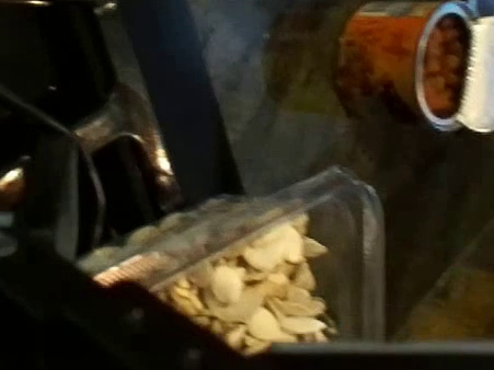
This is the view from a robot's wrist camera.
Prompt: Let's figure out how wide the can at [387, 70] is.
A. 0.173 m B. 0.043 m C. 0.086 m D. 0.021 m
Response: C.

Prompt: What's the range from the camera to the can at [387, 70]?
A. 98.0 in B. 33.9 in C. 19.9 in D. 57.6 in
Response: C.

